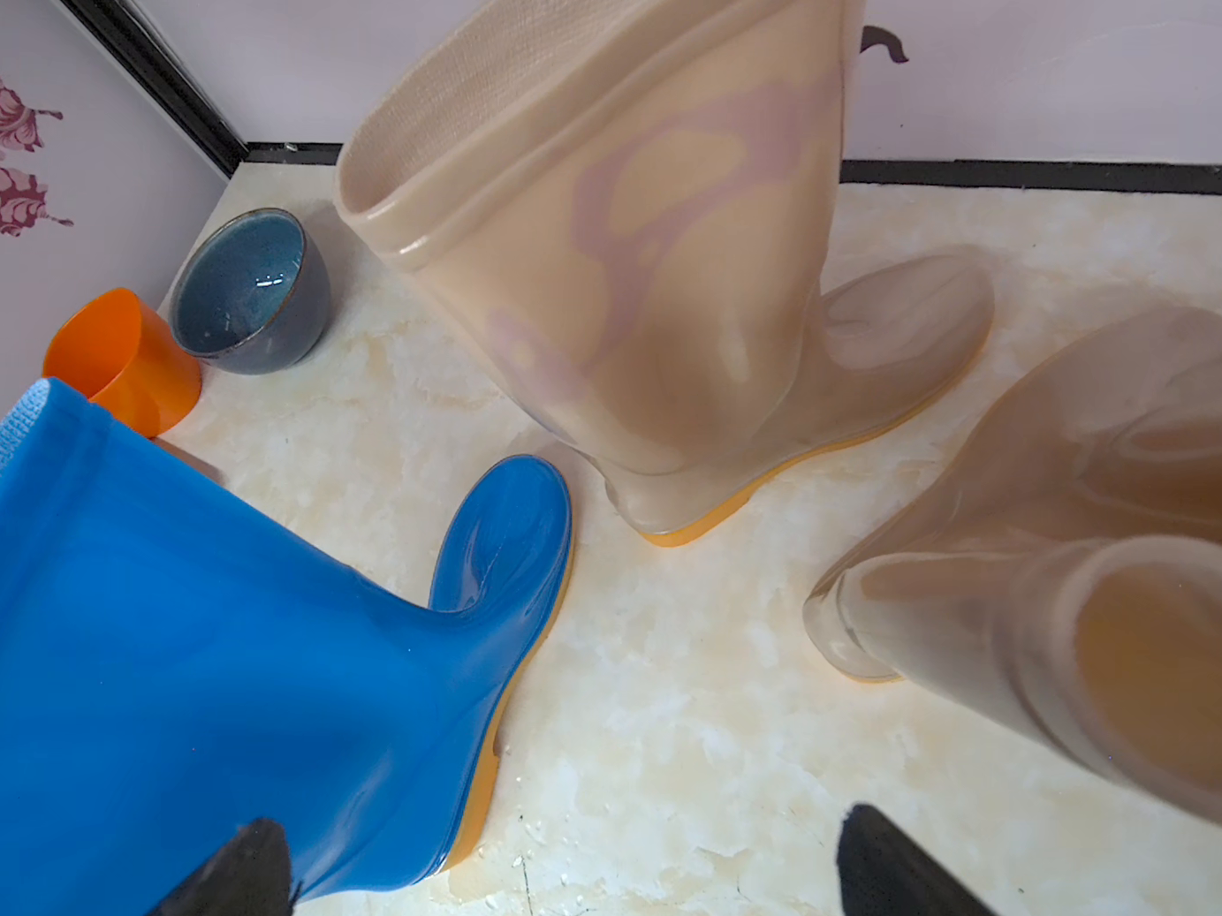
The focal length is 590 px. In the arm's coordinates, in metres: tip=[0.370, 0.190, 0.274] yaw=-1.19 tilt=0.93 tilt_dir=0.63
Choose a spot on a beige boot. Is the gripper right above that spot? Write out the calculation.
Beige boot: at (588, 174)
Where the gripper would land: (715, 816)
Offset right in the picture: about 0.002 m
Offset up in the picture: about 0.158 m
Picture right, in the arm's axes = (cos(yaw), sin(yaw)) = (cos(-1.19), sin(-1.19)) = (0.372, -0.928)
Picture up, in the arm's axes = (-sin(yaw), cos(yaw)) = (0.928, 0.372)
Move = offset right * picture right + offset up * picture up = 0.002 * (0.372, -0.928) + 0.158 * (0.928, 0.372) = (0.147, 0.057) m
New position = tip + move = (0.370, 0.190) + (0.147, 0.057) = (0.517, 0.247) m
Distance to move = sqrt(0.147^2 + 0.057^2) = 0.158 m
Lined up (within 0.02 m)? 0.158 >= 0.02, so no
